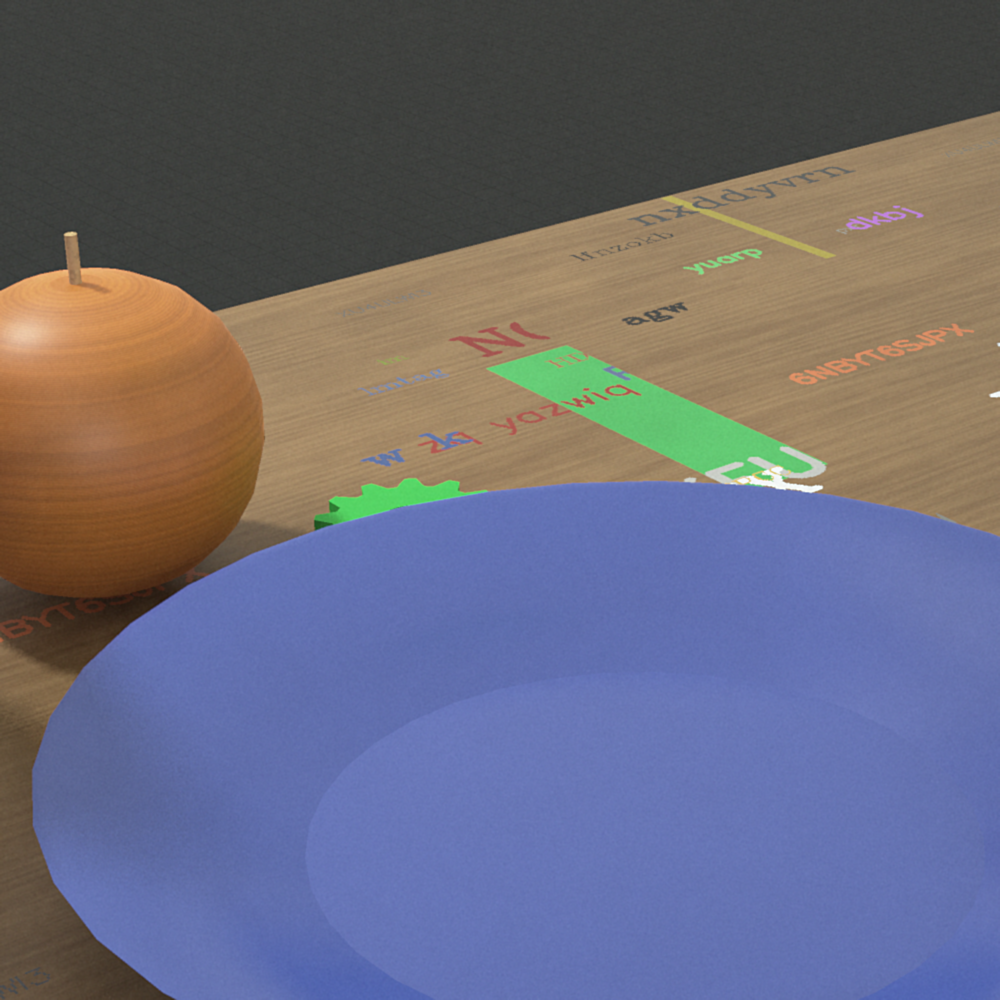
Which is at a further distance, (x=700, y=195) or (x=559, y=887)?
(x=700, y=195)

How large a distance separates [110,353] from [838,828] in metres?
0.17

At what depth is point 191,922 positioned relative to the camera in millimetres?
370

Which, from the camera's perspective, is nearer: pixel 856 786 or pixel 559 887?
pixel 559 887

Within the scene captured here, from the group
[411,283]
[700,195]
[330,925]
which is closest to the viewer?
[330,925]

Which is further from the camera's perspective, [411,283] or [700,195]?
[700,195]

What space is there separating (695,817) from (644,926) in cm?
3.3

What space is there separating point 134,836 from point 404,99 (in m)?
2.86

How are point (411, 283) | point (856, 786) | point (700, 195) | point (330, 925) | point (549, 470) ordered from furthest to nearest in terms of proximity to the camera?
point (700, 195) → point (411, 283) → point (549, 470) → point (856, 786) → point (330, 925)

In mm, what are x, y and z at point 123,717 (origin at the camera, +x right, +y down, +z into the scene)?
(-64, 37, 419)

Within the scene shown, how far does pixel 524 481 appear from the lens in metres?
0.55

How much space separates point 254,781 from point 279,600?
4.8 centimetres

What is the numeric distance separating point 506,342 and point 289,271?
1969mm

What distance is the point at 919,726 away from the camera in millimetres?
438

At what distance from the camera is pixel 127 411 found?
1.543ft

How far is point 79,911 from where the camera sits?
358 mm

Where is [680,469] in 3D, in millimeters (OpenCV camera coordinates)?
(41, -7, 558)

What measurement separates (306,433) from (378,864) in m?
0.20

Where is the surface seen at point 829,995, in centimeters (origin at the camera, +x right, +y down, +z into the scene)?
(4.9, 7.4, 36.8)

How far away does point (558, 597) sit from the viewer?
1.557 feet

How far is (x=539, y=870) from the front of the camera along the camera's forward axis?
40.2 centimetres

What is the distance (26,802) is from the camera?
434 millimetres

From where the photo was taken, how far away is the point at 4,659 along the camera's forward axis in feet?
1.58
